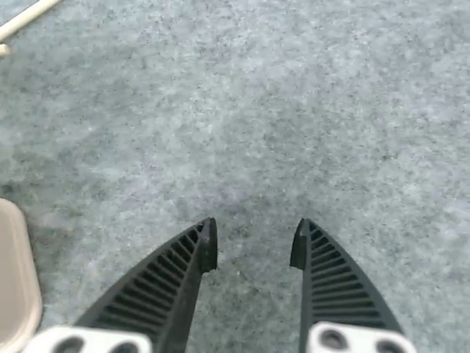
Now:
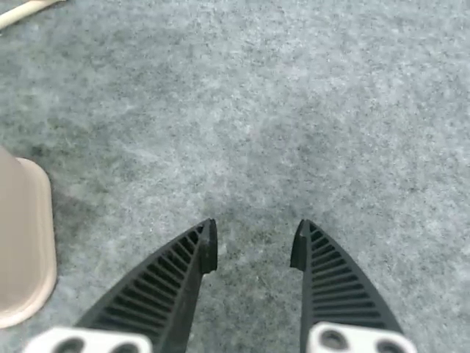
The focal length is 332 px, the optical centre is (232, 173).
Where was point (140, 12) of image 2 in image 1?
[89, 35]
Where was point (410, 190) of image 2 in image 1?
[382, 158]
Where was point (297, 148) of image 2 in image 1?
[263, 138]
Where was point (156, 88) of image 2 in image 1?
[114, 105]
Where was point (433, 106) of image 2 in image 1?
[395, 70]
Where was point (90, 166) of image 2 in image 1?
[61, 193]
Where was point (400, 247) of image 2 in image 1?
[380, 217]
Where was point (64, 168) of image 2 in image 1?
[36, 199]
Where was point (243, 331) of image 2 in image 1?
[232, 327]
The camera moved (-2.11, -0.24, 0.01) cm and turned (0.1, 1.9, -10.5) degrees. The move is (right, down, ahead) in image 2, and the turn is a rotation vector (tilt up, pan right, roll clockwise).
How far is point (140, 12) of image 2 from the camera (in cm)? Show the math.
Same point in image 1: (89, 35)
Lens distortion: small
With the camera's turn undone = (89, 35) rotated by (-0.1, -1.9, 10.5) degrees = (104, 9)
Shift in x = 104 - 140 = -36 px
Pixels from centre = 104 - 232 = -128 px
Depth = (focal length · move right - pixels from centre · move ahead) / shift = (332 · (-2.11) - (-128) · 0.01) / (-36) = (-700.52 - (-1.28)) / (-36) = -699.24 / (-36) = 19.4 cm
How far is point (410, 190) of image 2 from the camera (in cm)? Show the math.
Same point in image 1: (382, 158)
Lens distortion: small
With the camera's turn undone = (382, 158) rotated by (-0.1, -1.9, 10.5) degrees = (369, 185)
Shift in x = 369 - 410 = -41 px
Pixels from centre = 369 - 232 = 137 px
Depth = (focal length · move right - pixels from centre · move ahead) / shift = (332 · (-2.11) - 137 · 0.01) / (-41) = (-700.52 - 1.37) / (-41) = -701.89 / (-41) = 17.1 cm
